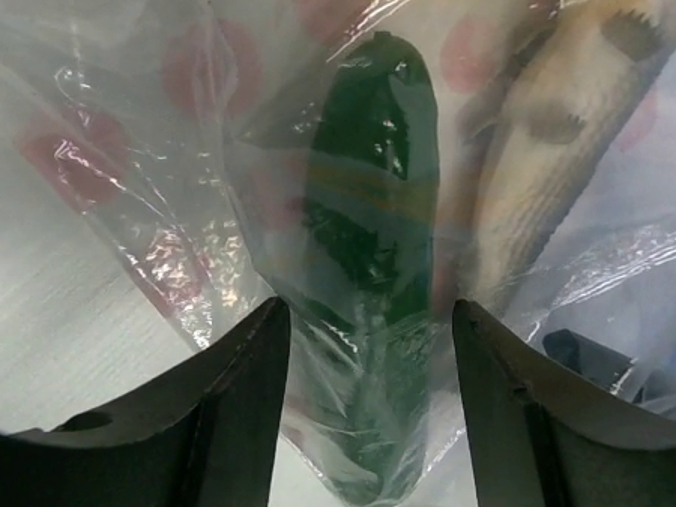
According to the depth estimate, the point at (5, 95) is 5 inches from the camera.
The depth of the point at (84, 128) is 5 inches.
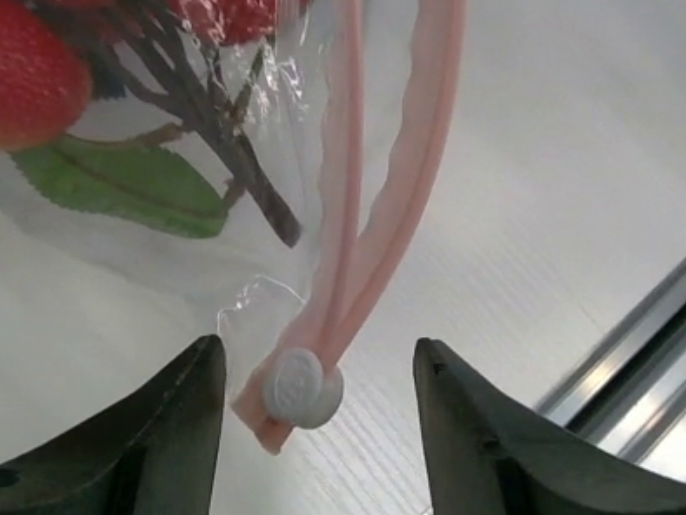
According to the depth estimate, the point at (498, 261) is 12 inches from the camera.
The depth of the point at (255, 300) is 11 inches.
